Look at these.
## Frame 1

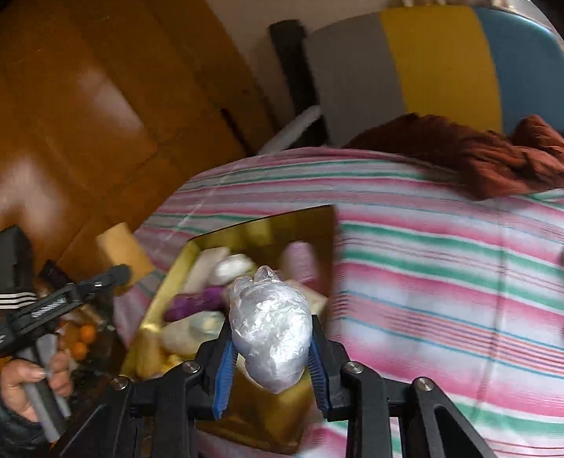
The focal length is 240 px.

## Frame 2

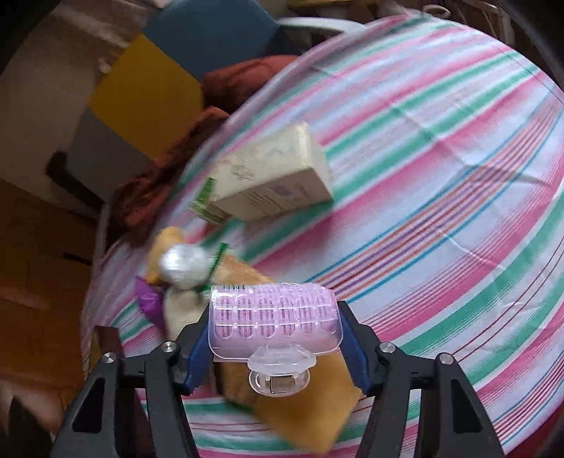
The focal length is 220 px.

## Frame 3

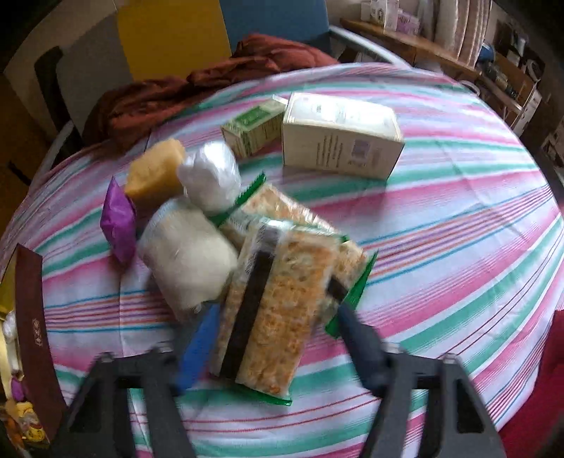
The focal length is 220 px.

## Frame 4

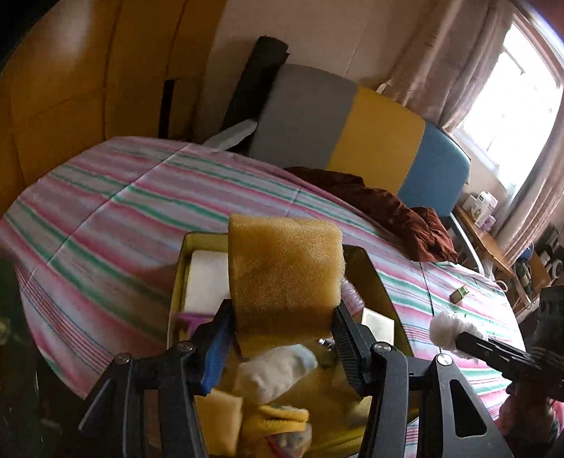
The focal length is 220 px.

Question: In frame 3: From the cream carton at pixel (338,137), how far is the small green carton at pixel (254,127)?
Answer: 76 mm

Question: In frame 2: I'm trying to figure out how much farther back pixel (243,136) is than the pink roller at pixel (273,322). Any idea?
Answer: 179 mm

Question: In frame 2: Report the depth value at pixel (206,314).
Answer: 100 mm

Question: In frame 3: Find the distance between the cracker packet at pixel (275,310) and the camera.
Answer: 109 mm

